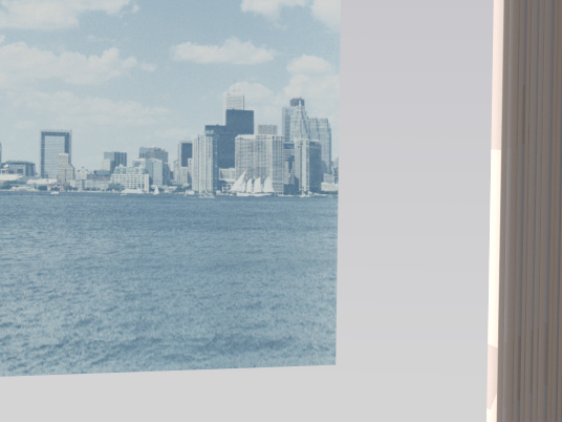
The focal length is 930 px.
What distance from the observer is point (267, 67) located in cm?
3231

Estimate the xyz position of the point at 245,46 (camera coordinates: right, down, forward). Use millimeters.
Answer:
(-1188, -5636, 32144)

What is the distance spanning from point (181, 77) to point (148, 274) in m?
6.74

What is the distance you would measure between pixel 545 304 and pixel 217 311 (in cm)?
3003

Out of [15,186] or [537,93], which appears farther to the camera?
[15,186]

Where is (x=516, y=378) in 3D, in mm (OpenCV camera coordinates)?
(590, 419, 2292)

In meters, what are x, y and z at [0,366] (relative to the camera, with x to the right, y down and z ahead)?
(-9.02, 5.03, 30.85)

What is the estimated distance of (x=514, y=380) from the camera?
2.29m

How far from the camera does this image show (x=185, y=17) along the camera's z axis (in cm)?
3174

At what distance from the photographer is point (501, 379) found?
7.39 ft

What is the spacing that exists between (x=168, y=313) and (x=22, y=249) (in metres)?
5.15

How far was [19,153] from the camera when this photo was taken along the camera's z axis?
3082 cm

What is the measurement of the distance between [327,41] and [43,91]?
9718 mm

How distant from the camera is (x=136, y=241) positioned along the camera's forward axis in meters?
31.6

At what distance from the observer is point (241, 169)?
1267 inches

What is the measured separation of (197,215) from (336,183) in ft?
16.3

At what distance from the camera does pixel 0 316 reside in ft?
101

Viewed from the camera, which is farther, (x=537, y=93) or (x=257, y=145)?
(x=257, y=145)

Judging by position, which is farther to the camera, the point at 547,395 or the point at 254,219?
the point at 254,219

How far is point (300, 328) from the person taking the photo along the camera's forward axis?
3267 cm

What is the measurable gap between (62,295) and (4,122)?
589cm
